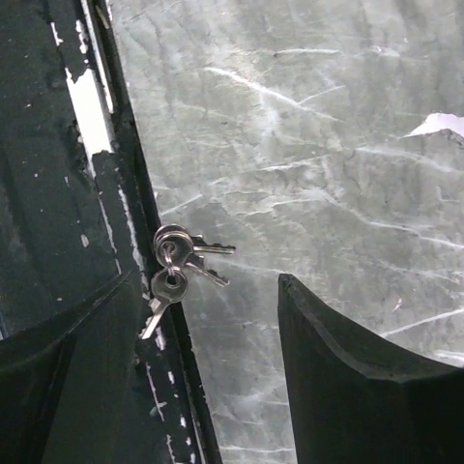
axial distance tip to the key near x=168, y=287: 1 cm.
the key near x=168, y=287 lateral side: Left.
